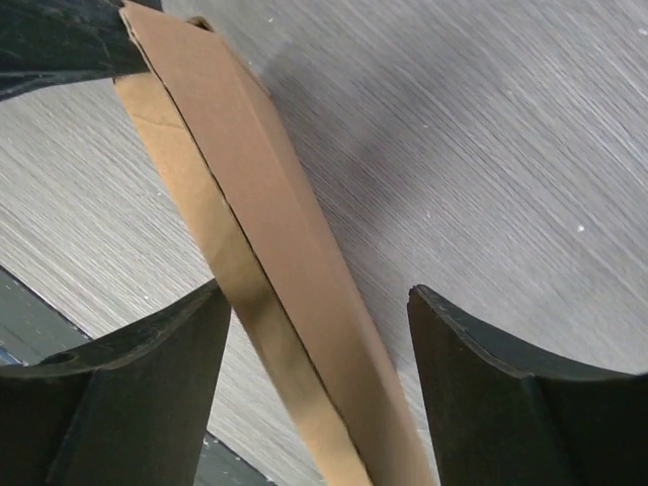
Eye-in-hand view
Query: How far does the camera sit from point column 577, row 39?
1. 21.0 centimetres
2. 46.0 centimetres
3. 31.1 centimetres
Result: 1
Query: closer to camera: point column 219, row 315 or point column 27, row 238?
1. point column 27, row 238
2. point column 219, row 315
Result: 2
Query: What's the camera depth reading for point column 262, row 207?
1. 11.6 centimetres
2. 17.5 centimetres
3. 26.3 centimetres
Result: 1
Query: What distance separates point column 78, row 293 from the camera?
1. 12.9 centimetres
2. 61.7 centimetres
3. 28.2 centimetres
4. 5.9 centimetres
Result: 3
